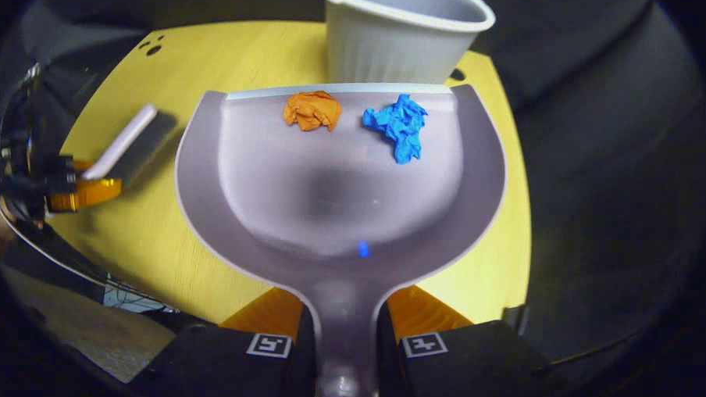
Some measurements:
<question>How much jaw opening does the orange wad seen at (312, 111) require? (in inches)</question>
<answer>1.8 inches</answer>
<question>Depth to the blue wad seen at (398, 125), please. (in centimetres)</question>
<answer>17.4 centimetres</answer>
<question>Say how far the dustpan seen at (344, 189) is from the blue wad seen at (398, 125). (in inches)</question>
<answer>2.5 inches</answer>
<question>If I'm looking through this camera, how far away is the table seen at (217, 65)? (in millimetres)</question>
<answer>474 millimetres</answer>
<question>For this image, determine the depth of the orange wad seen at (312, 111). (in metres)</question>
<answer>0.180 metres</answer>
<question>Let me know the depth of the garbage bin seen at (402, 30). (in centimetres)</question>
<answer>19.8 centimetres</answer>
